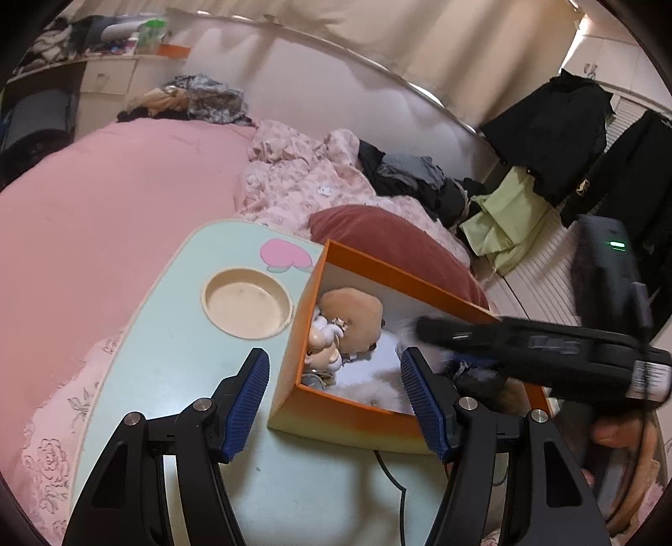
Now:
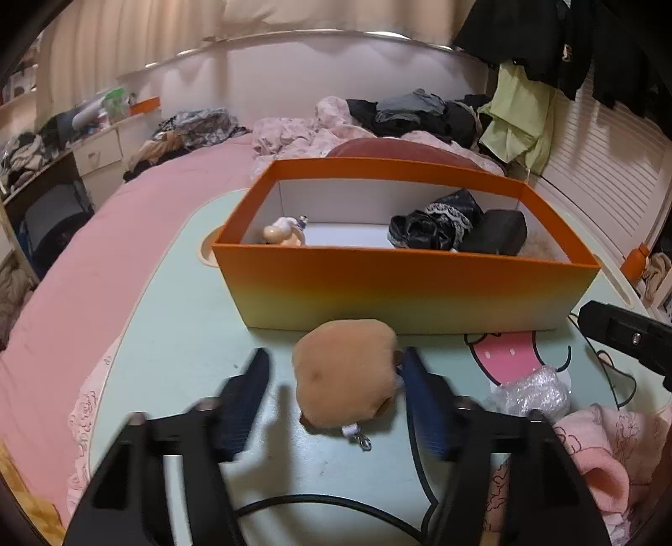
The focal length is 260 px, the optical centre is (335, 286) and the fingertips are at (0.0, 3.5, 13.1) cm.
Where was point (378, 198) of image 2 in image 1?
[395, 304]
